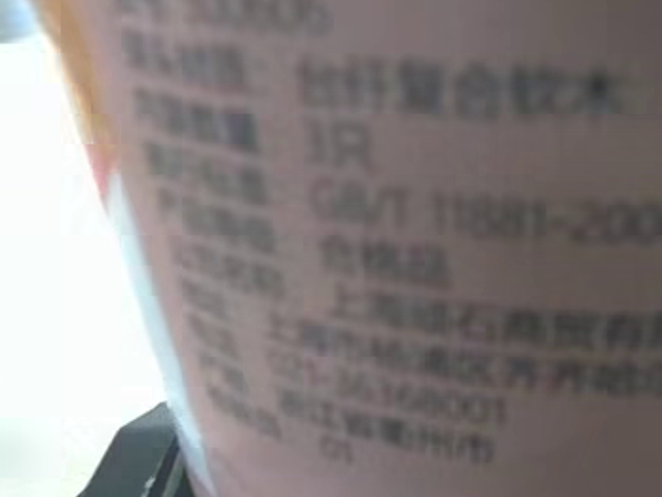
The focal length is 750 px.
Operator: Is the spot at <274, 78> more distant from the camera than 0.02 meters?
Robot: Yes
Operator: Straight-line distance, the spot at <590, 325> to the spot at <412, 164>?
Robot: 0.012 meters
Operator: How far from the camera would you say the spot at <581, 272> is?
Robot: 0.036 meters
Operator: What is the distance between the camera and the spot at <202, 42>?
Robot: 0.040 meters
Operator: Say the depth of the spot at <412, 164>.
Robot: 0.037 meters
Operator: Depth estimate for the spot at <209, 8>, please.
Robot: 0.039 meters
